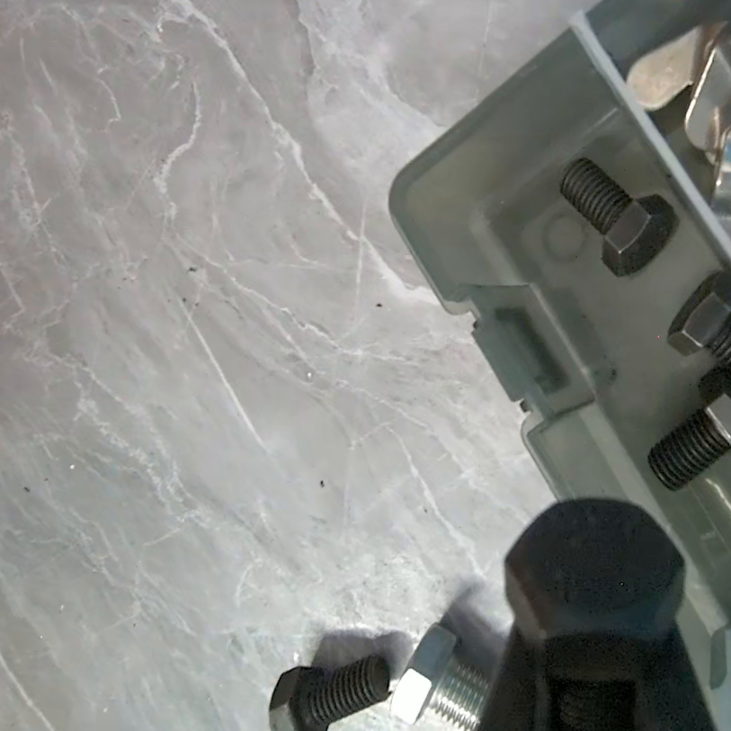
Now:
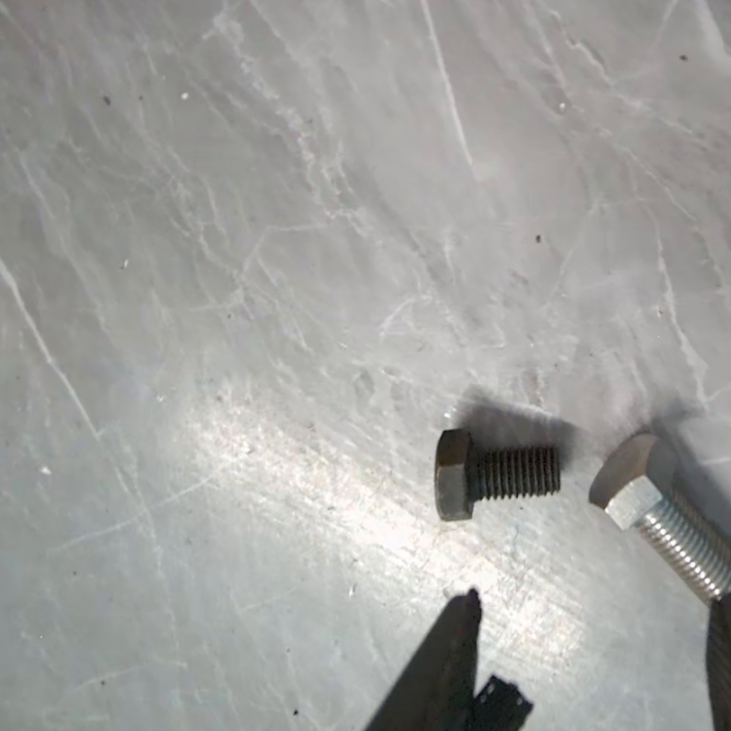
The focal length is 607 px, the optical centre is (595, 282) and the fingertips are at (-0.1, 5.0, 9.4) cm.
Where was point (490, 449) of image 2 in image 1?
[326, 676]
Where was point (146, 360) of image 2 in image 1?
[89, 680]
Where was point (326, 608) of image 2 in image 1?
out of view
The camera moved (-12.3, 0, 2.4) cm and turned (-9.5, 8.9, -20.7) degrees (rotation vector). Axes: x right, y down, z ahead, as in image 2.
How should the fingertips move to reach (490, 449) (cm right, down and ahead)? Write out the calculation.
Same point in image 1: (326, 676)
Lens distortion: small
Without the rotation = (326, 676) rotated by (9.5, -8.9, 20.7) degrees = (121, 443)
Disparity in x = 121 - 490 = -369 px
Pixels from centre = 121 - 595 = -474 px
Depth = (focal length × move right - pixels from centre × move ahead) / disparity = (607 × (-12.3) - (-474) × 2.4) / (-369) = (-7466.1 - (-1137.6)) / (-369) = -6328.5 / (-369) = 17.2 cm
Right of the camera ≈ -3.0 cm
Down from the camera ≈ 4.4 cm
From the fingertips = (right, down, depth) - fingertips = (-3.0, 4.4, 17.2) - (-0.1, 5.0, 9.4) = (-2.9, -0.6, 7.8) cm
Between the fingers? no
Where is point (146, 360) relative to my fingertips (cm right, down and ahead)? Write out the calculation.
Same point in image 1: (89, 680)
Lens distortion: small
Without the rotation = (89, 680) rotated by (9.5, -8.9, 20.7) degrees = (-157, 372)
Disparity in x = -157 - 146 = -303 px
Pixels from centre = -157 - 595 = -752 px
Depth = (focal length × move right - pixels from centre × move ahead) / disparity = (607 × (-12.3) - (-752) × 2.4) / (-303) = (-7466.1 - (-1804.8)) / (-303) = -5661.3 / (-303) = 18.7 cm
Right of the camera = (x - centre x) × depth / focal length = (146 - 595) × 18.7 / 607 = -13.8 cm
Down from the camera = (y - centre y) × depth / focal length = (360 - 282) × 18.7 / 607 = 2.4 cm
From the fingertips = (right, down, depth) - fingertips = (-13.8, 2.4, 18.7) - (-0.1, 5.0, 9.4) = (-13.7, -2.6, 9.3) cm
Between the fingers? no
